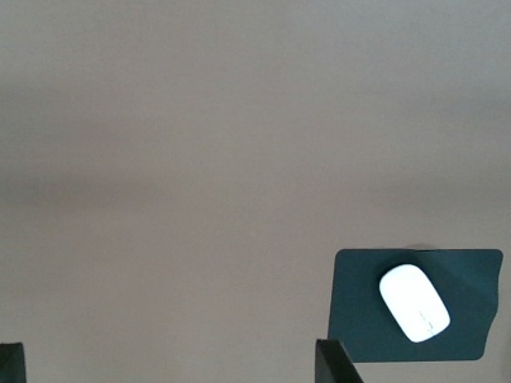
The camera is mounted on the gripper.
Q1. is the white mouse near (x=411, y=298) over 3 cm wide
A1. yes

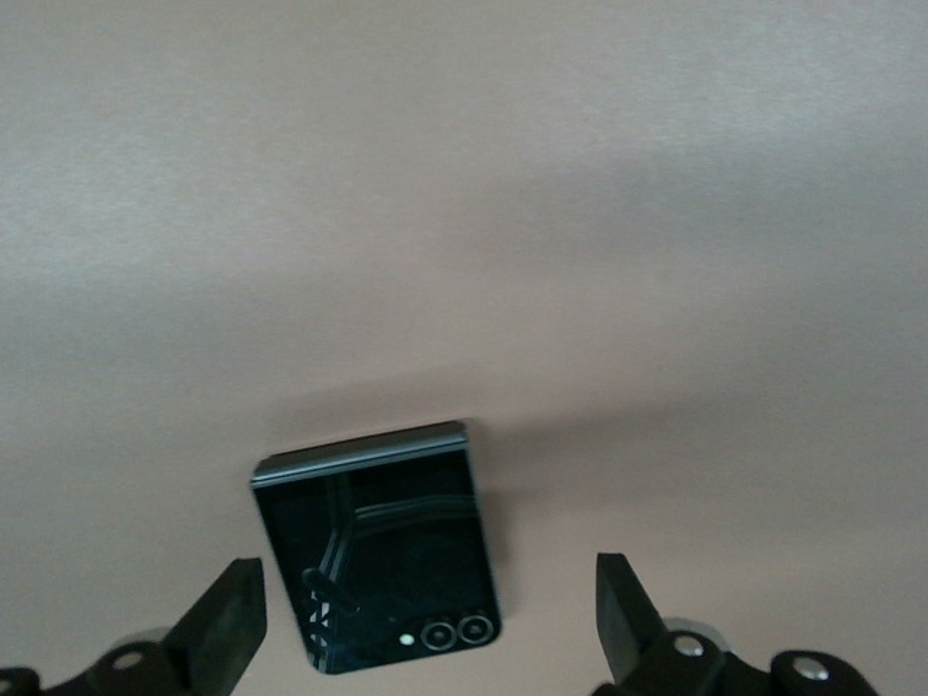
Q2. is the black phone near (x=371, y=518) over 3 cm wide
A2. yes

